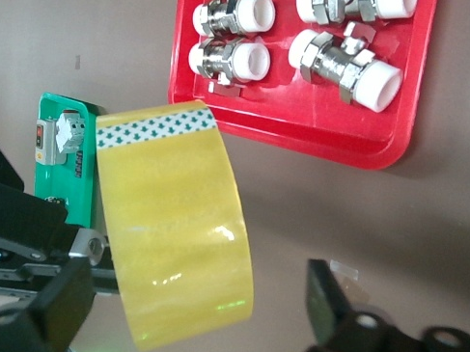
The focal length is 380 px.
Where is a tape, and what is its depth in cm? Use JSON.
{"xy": [178, 228], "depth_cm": 14.3}
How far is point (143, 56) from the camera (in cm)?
62.6
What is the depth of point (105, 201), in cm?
14.4
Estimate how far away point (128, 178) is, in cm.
14.8
